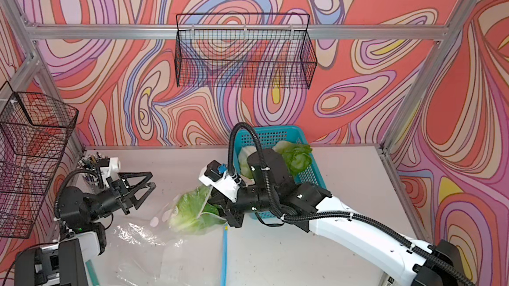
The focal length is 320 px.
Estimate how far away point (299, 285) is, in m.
0.888
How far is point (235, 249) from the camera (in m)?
0.949
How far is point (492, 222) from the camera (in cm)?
77.9
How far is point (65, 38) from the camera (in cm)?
93.9
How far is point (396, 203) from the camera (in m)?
1.076
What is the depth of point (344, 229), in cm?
52.5
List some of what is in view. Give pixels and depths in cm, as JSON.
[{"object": "teal plastic basket", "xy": [312, 175], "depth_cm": 103.1}]
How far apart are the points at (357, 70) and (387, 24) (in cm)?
15.0
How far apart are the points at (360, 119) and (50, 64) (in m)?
1.069
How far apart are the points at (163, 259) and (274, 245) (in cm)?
33.3
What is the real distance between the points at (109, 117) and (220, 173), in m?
0.690
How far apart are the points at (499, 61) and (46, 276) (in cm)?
107.1
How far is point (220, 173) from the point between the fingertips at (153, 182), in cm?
23.6
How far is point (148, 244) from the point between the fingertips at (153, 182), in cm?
24.2
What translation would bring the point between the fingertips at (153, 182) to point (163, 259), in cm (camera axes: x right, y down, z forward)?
0.4, 22.4, 11.8
